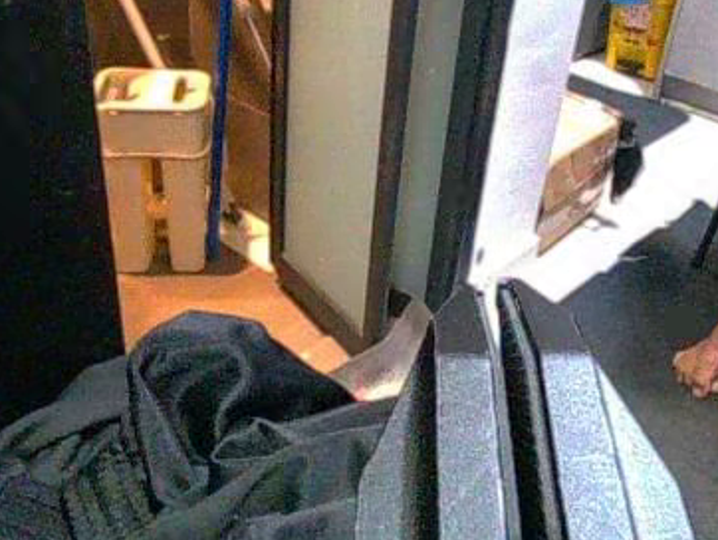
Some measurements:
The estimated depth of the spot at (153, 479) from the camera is 0.369 m.
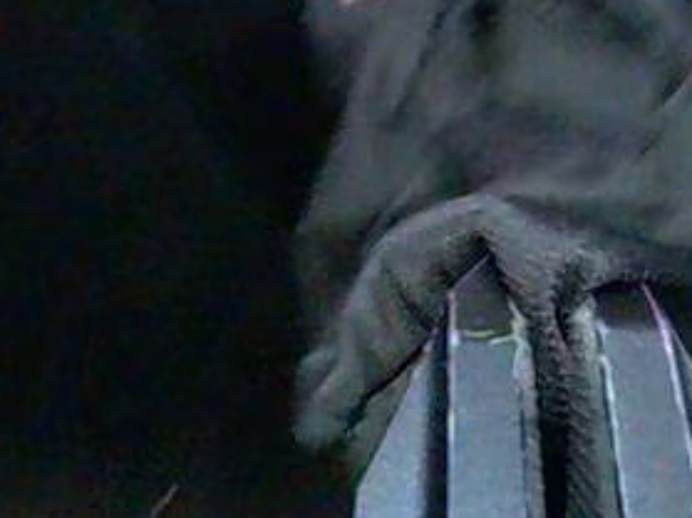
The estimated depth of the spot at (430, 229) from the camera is 0.106 m.
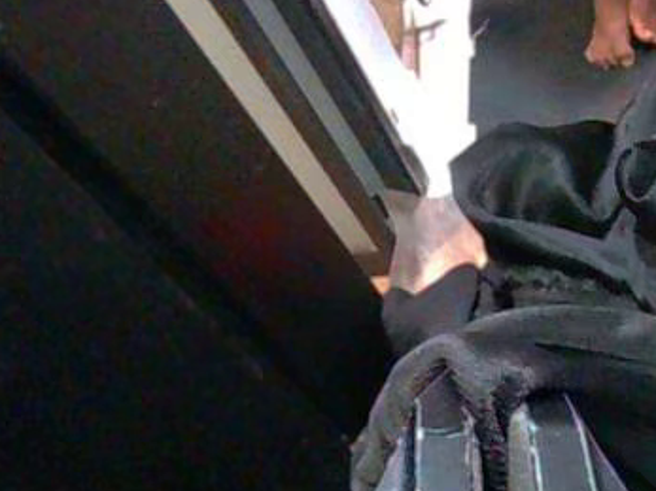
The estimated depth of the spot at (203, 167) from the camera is 0.311 m.
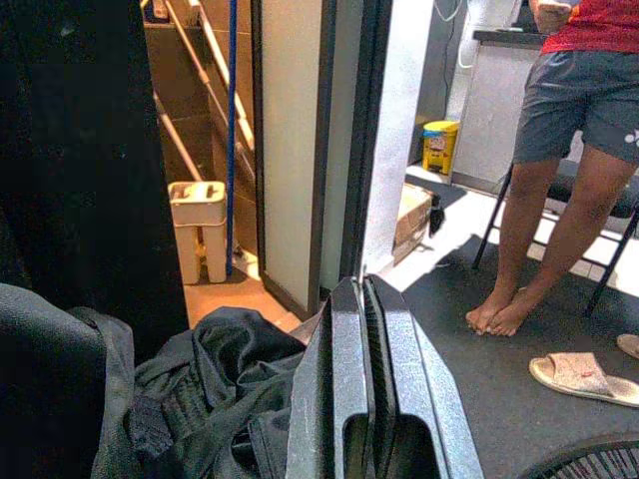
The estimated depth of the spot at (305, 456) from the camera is 0.063 m.
